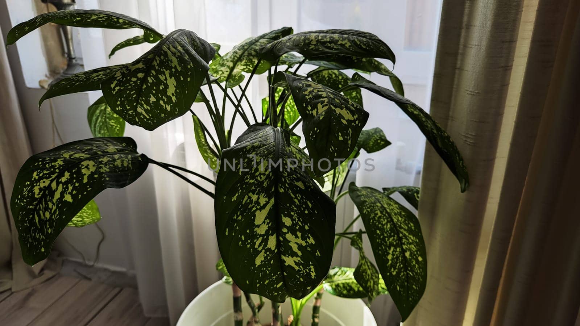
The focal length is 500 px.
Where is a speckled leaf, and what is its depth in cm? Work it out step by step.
Pixel: (272, 217)
Opposite edges: (251, 126), (293, 297)
Size in pixels = sqrt((293 - 251)^2 + (297 - 126)^2) = 176 px
Real size ≈ 22.0 cm
Depth = focal length * real size / size in pixels = 500 * 22.0 / 176 = 62.5 cm
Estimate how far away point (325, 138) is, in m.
0.646
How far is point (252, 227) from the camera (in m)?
0.623
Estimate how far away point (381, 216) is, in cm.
90.4
